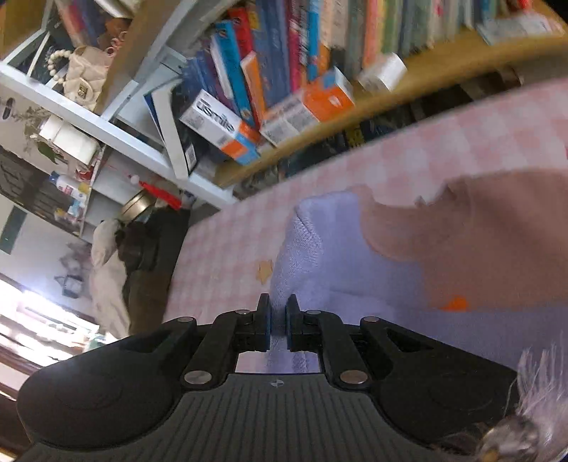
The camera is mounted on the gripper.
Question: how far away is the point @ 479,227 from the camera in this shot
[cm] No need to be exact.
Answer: 17

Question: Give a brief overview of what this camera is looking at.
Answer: The camera looks at a bed with a pale checked sheet and rumpled purple and brown fabric lying on it. A wooden shelf of books runs along the top, and white shelving with assorted items is at the upper left. Black gripper parts cover much of the bottom of the view.

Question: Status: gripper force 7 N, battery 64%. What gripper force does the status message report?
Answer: 7 N

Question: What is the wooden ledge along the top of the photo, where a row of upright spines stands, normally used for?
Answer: It is normally used for storing books.

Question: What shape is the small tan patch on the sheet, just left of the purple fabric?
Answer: It is shaped like a star.

